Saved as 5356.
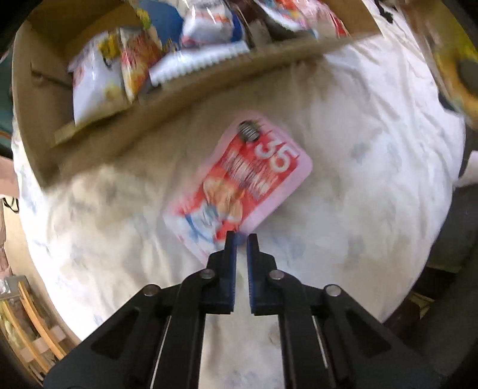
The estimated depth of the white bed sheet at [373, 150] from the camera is 5.4 in.
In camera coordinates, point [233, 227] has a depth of 4.5 in.
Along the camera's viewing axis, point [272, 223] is 5.0 in out.
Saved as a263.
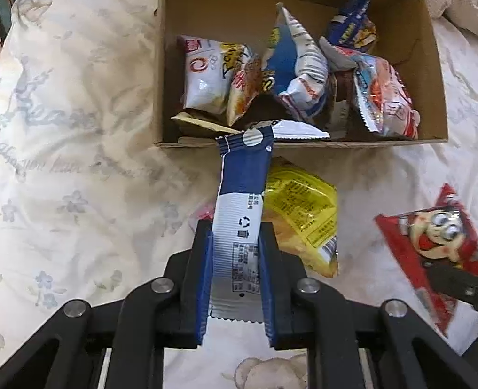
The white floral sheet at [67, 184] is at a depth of 9.0 in.
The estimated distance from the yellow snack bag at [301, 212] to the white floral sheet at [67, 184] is 8.0 in.
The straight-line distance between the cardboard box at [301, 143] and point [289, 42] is 3.6 in.
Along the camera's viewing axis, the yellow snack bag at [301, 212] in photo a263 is 8.7 in out.
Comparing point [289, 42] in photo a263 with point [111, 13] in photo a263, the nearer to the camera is point [289, 42] in photo a263.
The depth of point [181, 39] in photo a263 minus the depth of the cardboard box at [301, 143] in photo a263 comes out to 1.5 in.
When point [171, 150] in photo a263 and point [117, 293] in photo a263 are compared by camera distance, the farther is point [171, 150] in photo a263.
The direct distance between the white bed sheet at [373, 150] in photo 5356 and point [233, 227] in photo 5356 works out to 5.7 in.
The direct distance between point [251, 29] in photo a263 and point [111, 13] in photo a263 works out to 7.9 in.
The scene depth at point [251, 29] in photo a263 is 10.9 in.
